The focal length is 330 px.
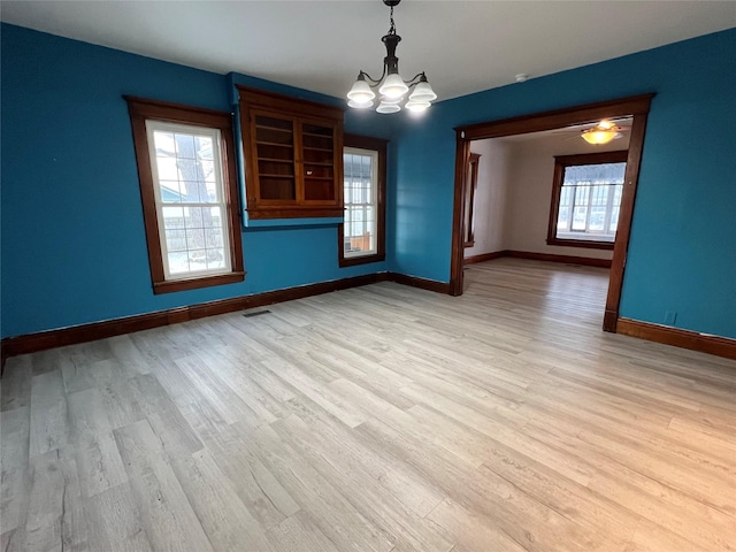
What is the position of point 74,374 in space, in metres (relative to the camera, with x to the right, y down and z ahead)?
(-2.40, 0.80, 2.72)

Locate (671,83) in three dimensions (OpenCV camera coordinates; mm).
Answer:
(2838, -1804, 3111)

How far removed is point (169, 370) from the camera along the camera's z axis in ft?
9.16

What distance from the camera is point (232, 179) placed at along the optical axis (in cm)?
411

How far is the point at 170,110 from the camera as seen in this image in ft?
11.7

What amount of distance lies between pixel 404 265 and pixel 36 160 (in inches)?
185

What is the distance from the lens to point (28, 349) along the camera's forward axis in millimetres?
3088

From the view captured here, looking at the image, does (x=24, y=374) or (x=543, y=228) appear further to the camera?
(x=543, y=228)

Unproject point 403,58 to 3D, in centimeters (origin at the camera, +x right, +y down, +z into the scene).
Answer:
(36, -223, 340)

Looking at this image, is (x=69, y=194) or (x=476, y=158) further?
(x=476, y=158)

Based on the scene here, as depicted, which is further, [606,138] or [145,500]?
[606,138]

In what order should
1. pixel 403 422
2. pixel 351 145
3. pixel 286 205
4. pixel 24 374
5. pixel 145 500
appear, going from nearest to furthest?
pixel 145 500 < pixel 403 422 < pixel 24 374 < pixel 286 205 < pixel 351 145

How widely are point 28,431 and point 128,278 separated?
1.84m

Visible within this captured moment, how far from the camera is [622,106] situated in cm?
335

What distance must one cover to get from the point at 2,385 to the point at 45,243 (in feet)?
4.23

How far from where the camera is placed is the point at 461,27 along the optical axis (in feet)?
9.11

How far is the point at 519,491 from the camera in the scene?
163cm

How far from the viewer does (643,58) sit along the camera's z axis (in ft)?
10.6

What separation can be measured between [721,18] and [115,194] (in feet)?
18.3

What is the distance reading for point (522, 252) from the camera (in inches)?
345

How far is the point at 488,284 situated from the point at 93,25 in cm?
586

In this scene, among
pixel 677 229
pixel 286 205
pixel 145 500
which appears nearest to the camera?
pixel 145 500

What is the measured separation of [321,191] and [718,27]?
424cm
